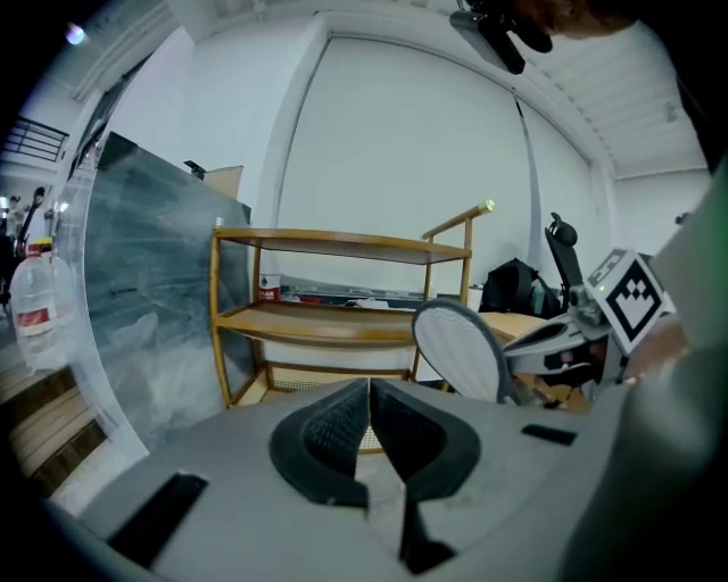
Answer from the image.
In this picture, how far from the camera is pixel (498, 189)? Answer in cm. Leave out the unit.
89.0
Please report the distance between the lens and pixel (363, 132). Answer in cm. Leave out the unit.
72.9
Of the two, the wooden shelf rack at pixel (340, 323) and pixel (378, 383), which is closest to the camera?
pixel (378, 383)
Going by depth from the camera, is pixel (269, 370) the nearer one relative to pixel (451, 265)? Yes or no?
yes
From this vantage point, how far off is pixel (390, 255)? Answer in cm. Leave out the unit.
49.5
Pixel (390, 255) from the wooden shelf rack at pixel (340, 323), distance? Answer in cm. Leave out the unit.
25.3
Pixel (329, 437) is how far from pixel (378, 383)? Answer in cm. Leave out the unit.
4.2
